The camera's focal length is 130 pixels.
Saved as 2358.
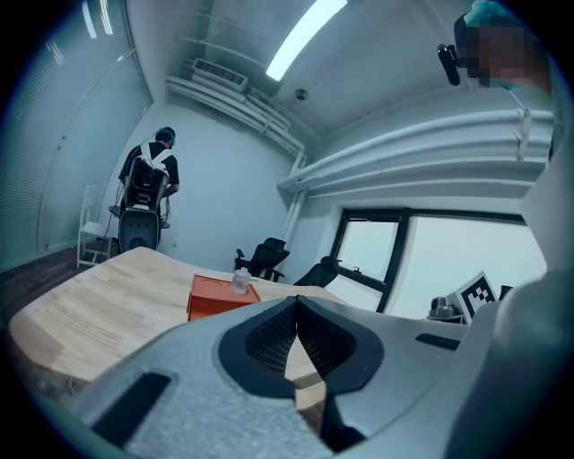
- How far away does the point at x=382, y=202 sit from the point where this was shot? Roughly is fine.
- 1.4 m
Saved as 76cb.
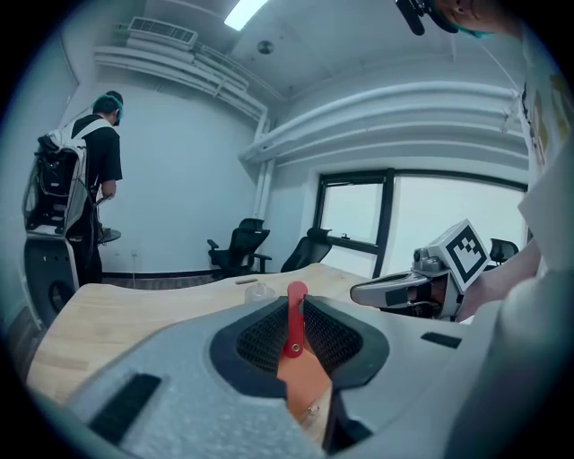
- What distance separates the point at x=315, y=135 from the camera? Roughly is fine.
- 1.3 m
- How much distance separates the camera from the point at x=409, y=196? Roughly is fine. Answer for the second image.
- 1.1 m
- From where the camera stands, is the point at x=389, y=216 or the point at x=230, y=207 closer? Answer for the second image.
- The point at x=389, y=216
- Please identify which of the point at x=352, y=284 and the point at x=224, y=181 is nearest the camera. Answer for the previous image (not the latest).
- The point at x=352, y=284
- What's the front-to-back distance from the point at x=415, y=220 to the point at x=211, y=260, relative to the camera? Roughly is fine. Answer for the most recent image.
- 0.5 m
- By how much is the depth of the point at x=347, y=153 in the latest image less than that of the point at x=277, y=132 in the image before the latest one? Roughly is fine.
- 0.7 m
